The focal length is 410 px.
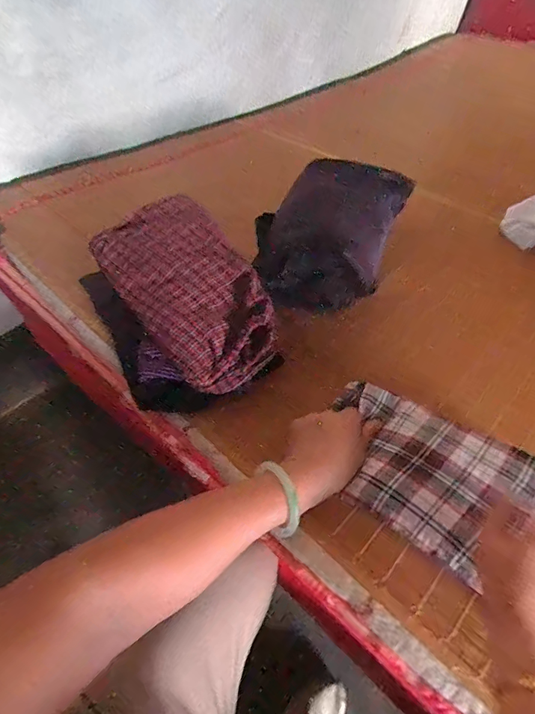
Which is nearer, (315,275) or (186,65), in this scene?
(315,275)

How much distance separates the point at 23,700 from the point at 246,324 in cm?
37.7

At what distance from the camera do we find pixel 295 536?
411 mm

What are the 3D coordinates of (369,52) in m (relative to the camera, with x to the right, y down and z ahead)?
(0.379, -1.124, 1.520)

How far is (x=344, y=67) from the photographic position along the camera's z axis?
4.850 ft

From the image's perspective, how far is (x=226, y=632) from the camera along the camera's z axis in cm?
46.6

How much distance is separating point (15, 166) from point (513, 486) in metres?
1.028

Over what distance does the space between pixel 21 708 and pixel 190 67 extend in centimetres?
129.0

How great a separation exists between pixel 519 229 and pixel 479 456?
1.702 ft

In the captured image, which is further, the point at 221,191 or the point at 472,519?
the point at 221,191

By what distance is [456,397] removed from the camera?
52.6cm

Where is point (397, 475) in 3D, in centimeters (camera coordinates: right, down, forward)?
(13.3, 12.1, 41.9)

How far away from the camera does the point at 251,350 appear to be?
0.513 m

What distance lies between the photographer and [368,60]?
5.033ft

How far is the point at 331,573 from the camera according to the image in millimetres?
404

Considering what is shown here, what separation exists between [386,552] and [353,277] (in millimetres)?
361

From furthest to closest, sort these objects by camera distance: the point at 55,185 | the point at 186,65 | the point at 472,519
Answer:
1. the point at 186,65
2. the point at 55,185
3. the point at 472,519

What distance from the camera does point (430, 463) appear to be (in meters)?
0.425

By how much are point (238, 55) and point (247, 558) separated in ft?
4.284

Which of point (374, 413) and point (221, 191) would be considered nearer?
point (374, 413)

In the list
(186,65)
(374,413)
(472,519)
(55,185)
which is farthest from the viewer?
(186,65)

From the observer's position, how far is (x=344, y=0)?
1.319 m

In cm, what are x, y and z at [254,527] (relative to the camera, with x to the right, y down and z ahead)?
(-1.2, 15.5, 37.5)
